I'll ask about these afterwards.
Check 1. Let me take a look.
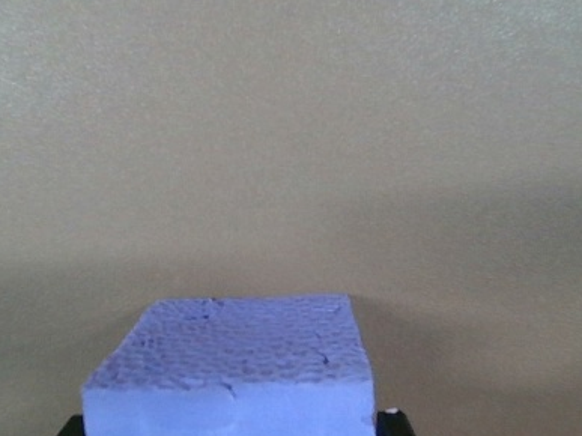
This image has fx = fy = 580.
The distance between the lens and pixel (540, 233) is 0.173 m.
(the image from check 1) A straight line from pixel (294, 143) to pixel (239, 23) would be 0.037 m long.
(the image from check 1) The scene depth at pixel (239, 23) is 0.165 m.
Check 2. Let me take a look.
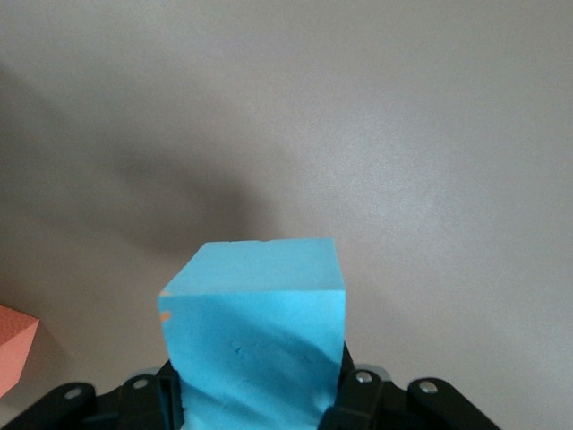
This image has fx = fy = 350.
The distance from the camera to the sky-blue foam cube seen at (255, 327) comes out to 0.112 m.
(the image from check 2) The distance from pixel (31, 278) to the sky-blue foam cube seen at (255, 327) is 0.247 m.
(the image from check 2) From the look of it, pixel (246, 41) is 0.242 m from the camera.
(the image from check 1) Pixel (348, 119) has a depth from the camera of 0.169 m.
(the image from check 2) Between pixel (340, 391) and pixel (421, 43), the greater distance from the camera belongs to pixel (421, 43).
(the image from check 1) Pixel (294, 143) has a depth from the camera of 0.170 m.
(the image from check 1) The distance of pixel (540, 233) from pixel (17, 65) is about 0.161 m.
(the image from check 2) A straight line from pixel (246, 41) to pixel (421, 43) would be 0.124 m long.
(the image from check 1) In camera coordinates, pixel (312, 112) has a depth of 0.168 m.
